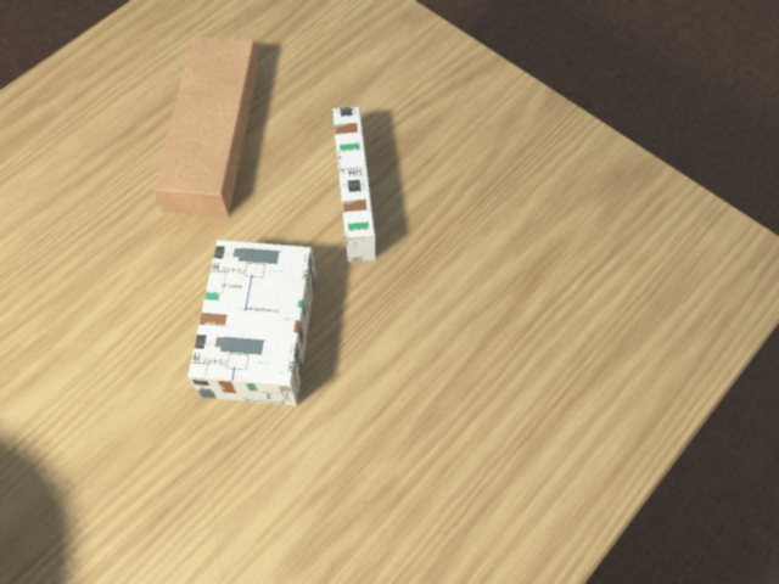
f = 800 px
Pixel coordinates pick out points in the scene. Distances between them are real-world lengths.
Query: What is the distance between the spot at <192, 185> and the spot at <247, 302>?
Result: 0.098 meters
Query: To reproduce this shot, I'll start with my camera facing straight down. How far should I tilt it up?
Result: 27 deg
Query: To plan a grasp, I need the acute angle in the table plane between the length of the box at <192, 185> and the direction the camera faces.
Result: 4 deg
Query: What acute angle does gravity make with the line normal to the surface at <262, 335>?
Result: 0 deg
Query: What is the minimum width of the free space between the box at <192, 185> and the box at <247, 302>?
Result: 0.039 meters
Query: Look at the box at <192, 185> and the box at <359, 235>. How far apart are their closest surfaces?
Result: 0.064 meters
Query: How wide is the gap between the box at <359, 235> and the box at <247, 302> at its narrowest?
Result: 0.022 meters
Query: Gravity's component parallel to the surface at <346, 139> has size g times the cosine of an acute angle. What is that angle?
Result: 90 deg
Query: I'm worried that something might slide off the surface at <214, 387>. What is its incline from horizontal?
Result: 90 deg
